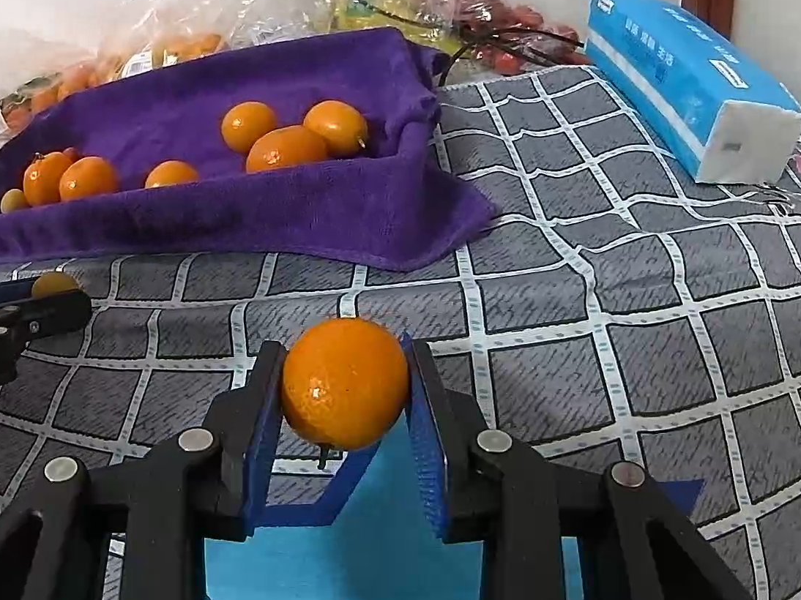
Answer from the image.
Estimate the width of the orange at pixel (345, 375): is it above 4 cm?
No.
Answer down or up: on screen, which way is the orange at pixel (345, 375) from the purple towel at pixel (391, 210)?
Down.
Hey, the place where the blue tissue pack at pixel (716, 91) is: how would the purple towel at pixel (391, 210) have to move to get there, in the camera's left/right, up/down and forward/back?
16.4 cm to the right, 6.1 cm up and 2.4 cm back.
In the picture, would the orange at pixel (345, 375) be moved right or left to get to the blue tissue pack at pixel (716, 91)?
Right.
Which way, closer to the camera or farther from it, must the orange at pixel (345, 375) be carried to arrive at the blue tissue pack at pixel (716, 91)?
Farther.
